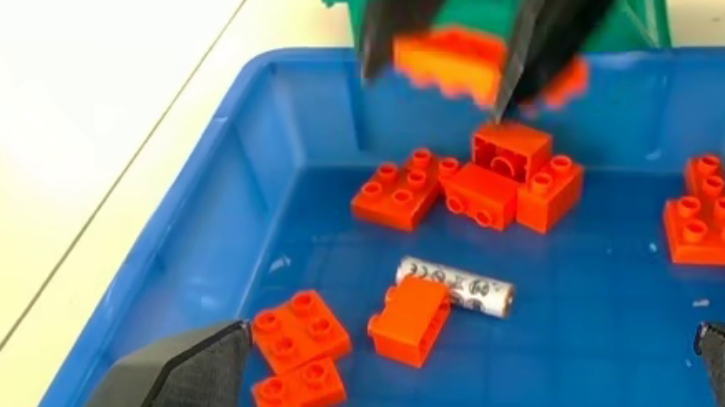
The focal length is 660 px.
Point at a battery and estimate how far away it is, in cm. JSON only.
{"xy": [456, 286], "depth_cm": 25.3}
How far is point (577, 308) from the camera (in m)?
0.26
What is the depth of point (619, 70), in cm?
27.6
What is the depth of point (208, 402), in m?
0.08
